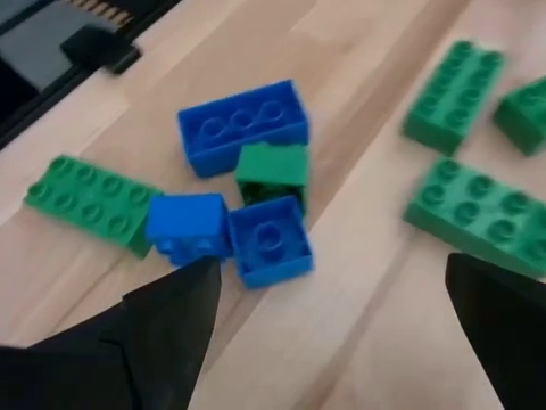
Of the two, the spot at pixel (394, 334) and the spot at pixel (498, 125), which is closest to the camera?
The spot at pixel (394, 334).

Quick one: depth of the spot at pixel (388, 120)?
20.7 cm.

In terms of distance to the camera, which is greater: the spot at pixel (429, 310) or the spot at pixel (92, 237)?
The spot at pixel (92, 237).

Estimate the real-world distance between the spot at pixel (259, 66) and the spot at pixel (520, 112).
15.4 cm.

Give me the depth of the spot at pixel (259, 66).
23.8 cm.

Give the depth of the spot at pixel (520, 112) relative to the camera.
18.0 cm.

